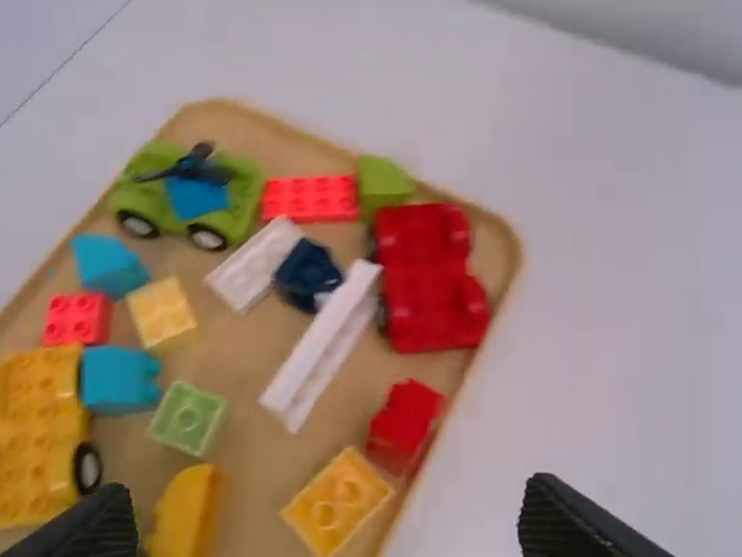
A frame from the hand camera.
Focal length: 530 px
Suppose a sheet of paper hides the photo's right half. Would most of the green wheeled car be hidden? no
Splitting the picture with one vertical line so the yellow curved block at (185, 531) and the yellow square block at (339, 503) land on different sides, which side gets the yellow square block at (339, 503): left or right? right
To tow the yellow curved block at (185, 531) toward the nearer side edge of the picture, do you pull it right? no
